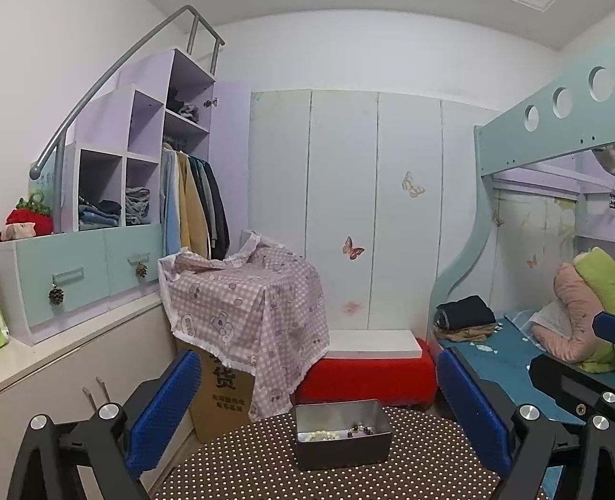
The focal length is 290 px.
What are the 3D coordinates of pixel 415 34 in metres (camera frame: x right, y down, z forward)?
(0.713, -1.496, 1.516)

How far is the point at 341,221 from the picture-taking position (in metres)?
1.71

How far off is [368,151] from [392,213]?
0.39 metres

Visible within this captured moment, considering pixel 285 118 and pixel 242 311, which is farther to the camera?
pixel 285 118

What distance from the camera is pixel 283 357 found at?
3.616 feet

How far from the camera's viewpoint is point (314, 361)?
4.626ft

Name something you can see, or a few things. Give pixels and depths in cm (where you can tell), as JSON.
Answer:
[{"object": "pink checked cloth", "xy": [249, 311], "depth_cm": 99.5}, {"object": "pale bead bracelet", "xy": [318, 435]}, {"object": "small grey metal box", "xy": [342, 434]}, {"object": "red bench", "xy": [368, 378], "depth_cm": 141.5}]

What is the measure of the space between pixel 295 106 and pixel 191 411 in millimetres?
1776

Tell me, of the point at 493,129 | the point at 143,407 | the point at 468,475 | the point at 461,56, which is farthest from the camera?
the point at 461,56

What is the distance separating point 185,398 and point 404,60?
6.772 ft

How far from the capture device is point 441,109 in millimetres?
1551

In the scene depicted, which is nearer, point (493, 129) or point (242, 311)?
point (242, 311)

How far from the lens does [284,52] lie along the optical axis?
5.376 feet

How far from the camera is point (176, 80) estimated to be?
143.9 centimetres

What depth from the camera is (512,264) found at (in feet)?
5.18

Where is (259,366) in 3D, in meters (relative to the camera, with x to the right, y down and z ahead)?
(-0.167, 0.395, 0.939)

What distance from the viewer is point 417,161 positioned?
161.1 centimetres

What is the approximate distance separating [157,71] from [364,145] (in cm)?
123.2
